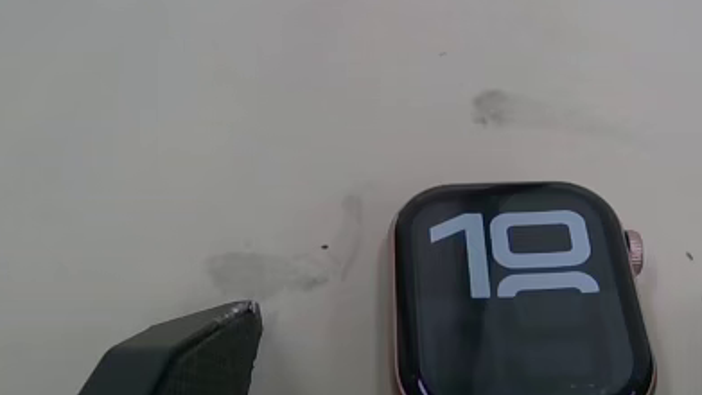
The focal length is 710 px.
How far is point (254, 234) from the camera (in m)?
0.12
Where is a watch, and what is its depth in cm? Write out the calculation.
Location: (521, 333)
Endpoints: (395, 320), (639, 310)
Size in pixels = sqrt((639 - 395)^2 + (320 - 310)^2) = 244 px
True size: about 3.3 cm
Distance = focal length * true size / size in pixels = 710 * 3.3 / 244 = 9.6 cm
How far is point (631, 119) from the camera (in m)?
0.13
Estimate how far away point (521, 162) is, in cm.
12.4
